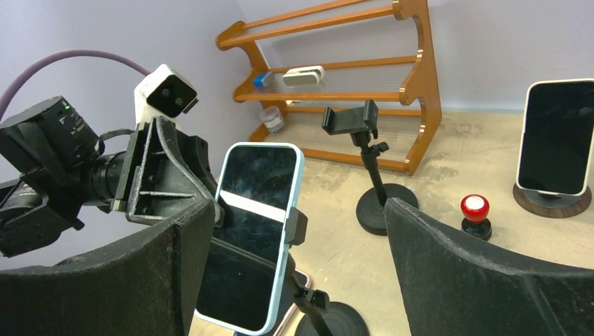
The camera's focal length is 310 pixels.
**Question:** If I crop the image to keep only what lies left of the gripper, will the red-topped knob still be in the crop?
**Answer:** no

**Question:** To drag the red-topped knob toward the middle of the image, which side of it do you hold, right or left?
**Answer:** left

